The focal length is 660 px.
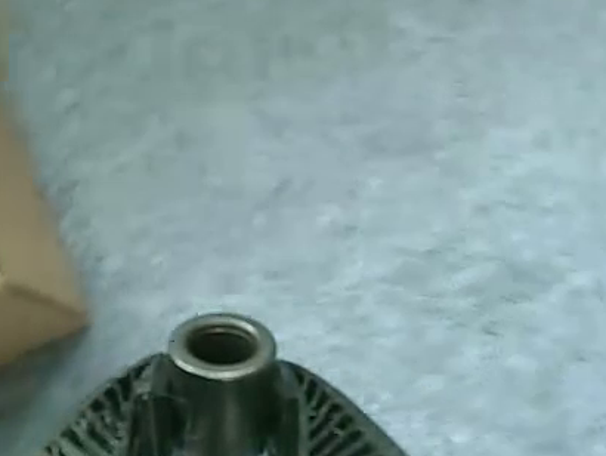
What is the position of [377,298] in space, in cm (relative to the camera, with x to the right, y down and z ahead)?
(2.3, 2.2, 20.7)

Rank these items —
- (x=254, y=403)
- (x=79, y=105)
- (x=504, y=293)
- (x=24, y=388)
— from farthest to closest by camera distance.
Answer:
(x=79, y=105) → (x=24, y=388) → (x=504, y=293) → (x=254, y=403)

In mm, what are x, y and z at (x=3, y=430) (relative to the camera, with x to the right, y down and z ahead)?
(-101, 68, 218)

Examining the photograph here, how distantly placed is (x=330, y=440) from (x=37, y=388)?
152 mm

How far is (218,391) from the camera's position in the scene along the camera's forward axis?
10.7 centimetres

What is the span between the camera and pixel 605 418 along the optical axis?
0.18m

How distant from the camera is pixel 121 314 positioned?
22.3 centimetres

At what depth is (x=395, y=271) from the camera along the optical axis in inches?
8.21

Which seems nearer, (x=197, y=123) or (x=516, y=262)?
(x=516, y=262)

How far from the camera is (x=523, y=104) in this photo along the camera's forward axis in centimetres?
21.7

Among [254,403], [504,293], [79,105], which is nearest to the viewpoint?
[254,403]

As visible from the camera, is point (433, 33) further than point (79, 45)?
No

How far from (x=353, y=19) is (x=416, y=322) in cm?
10.9

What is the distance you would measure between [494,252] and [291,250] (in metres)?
0.06

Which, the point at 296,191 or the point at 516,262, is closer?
the point at 516,262

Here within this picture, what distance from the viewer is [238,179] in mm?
229

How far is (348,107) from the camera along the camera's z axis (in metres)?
0.23

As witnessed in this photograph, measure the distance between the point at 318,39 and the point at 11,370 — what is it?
15.8 centimetres

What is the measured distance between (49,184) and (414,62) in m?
0.14

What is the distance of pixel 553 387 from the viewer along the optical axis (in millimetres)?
190

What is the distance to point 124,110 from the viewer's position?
24.8cm

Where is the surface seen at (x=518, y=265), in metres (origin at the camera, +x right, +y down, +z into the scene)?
(0.064, 0.011, 0.202)
